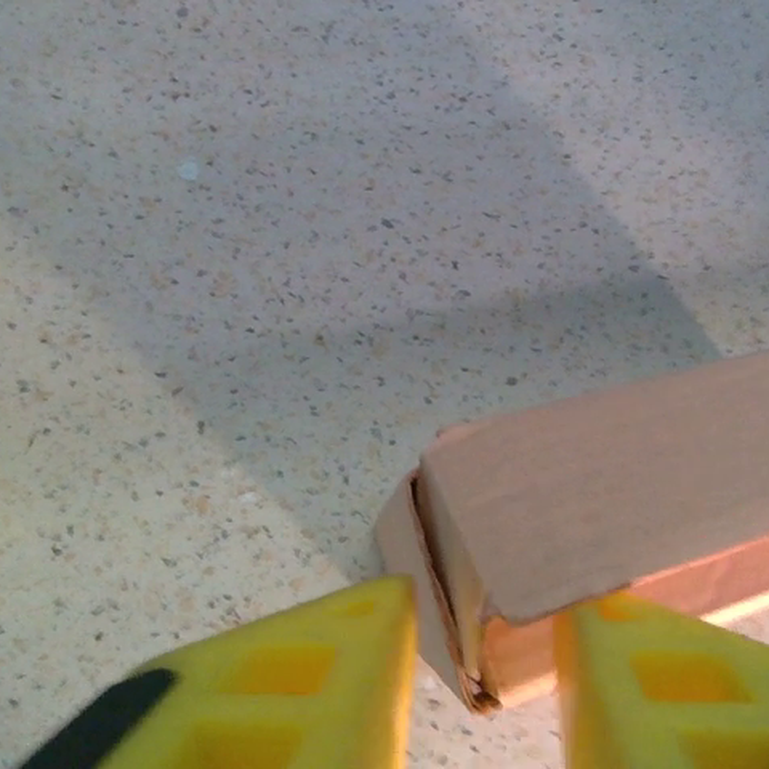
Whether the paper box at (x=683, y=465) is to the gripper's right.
Yes.
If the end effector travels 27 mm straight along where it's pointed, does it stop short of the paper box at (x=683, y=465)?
No.
